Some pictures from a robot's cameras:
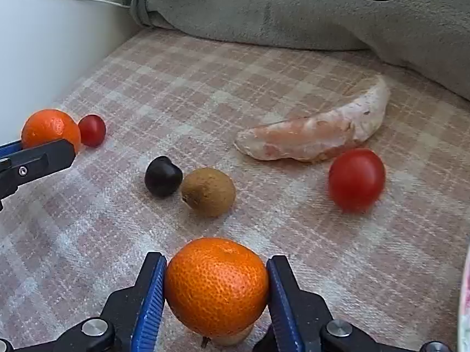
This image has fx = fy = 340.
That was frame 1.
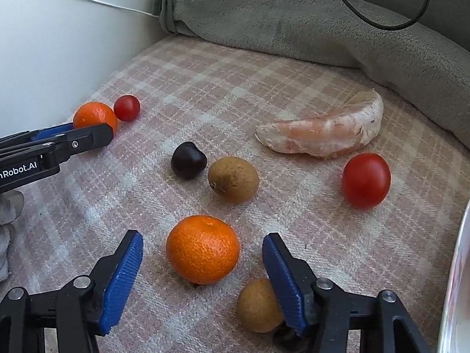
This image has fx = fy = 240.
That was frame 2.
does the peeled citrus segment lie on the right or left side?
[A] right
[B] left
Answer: A
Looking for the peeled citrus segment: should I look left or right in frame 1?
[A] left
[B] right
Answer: B
